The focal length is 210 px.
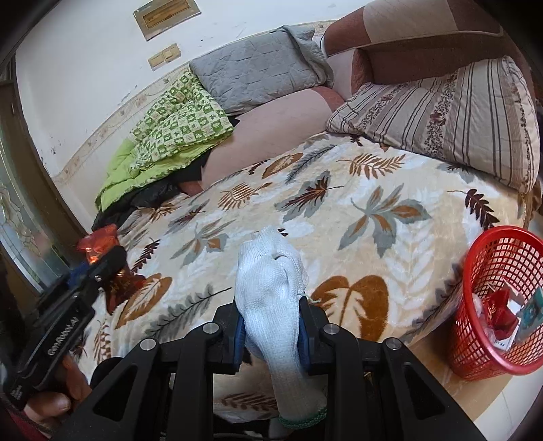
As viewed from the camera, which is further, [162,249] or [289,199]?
[162,249]

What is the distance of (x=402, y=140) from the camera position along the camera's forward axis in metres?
0.43

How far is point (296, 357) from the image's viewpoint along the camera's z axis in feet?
0.25

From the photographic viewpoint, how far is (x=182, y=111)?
73.0 cm

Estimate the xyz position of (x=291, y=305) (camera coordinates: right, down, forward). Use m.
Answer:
(0.011, 0.033, 0.091)

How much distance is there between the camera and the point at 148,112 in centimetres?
75.9

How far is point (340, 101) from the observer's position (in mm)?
729

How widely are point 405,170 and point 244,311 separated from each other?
17.16 inches

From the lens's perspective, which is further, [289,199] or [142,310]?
[289,199]

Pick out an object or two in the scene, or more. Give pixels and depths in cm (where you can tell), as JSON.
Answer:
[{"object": "white knit glove", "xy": [271, 298], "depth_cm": 9.1}, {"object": "wrapper", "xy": [101, 244], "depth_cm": 14.2}, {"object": "basket", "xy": [499, 305]}]

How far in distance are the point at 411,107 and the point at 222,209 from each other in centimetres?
62.9

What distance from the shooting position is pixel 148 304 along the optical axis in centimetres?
34.4

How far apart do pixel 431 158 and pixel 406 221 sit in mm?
243

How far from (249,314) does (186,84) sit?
106.3cm

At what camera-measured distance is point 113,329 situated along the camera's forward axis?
1.037ft

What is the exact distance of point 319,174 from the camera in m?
0.49

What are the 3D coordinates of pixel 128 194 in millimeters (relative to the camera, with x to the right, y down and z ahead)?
(-575, -164, 709)

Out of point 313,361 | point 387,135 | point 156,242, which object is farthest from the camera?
point 156,242
